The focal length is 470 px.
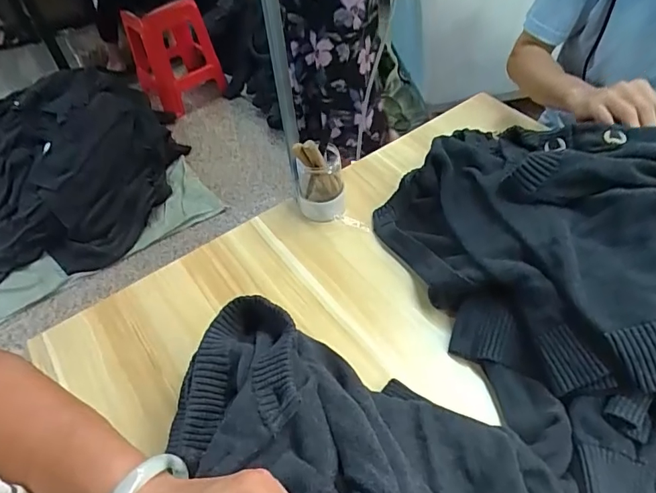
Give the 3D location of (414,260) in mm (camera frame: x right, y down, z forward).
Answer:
(135, 21, 731)

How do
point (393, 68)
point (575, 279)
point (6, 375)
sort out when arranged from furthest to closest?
point (393, 68)
point (575, 279)
point (6, 375)

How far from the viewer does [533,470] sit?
493 mm

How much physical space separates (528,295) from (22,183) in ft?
6.18

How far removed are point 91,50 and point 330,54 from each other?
167.1 cm

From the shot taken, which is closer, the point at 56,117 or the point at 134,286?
the point at 134,286

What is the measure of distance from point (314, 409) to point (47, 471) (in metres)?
0.22

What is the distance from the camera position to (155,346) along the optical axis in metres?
0.69

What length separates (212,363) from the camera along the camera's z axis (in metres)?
0.53

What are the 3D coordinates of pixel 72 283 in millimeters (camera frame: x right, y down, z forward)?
(-912, 131, 1681)

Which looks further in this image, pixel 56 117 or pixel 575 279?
pixel 56 117

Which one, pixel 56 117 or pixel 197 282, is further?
pixel 56 117

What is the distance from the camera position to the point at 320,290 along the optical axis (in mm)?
732

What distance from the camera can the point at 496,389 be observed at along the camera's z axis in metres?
0.60

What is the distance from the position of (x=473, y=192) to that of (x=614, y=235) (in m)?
0.20

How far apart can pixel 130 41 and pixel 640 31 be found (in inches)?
74.09

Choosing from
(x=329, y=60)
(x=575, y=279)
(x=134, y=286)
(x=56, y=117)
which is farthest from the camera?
(x=56, y=117)

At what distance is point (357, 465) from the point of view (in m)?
0.39

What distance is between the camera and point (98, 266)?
1.69m

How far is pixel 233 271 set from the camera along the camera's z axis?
0.77 meters

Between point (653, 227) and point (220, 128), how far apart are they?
1844 millimetres

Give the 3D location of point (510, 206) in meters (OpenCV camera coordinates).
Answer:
(0.256, -0.056, 0.662)

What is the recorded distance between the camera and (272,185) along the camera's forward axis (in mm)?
1839
